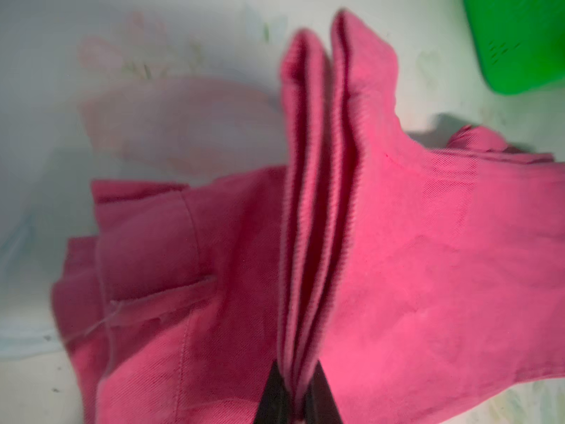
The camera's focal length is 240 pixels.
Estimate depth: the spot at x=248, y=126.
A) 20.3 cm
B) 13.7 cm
A
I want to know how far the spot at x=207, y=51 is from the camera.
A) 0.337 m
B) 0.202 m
B
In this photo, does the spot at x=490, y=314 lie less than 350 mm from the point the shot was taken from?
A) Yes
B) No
A
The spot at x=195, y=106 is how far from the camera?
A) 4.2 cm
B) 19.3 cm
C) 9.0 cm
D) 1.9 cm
B
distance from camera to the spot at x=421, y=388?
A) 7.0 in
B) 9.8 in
A
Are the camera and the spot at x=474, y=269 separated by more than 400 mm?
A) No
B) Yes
A
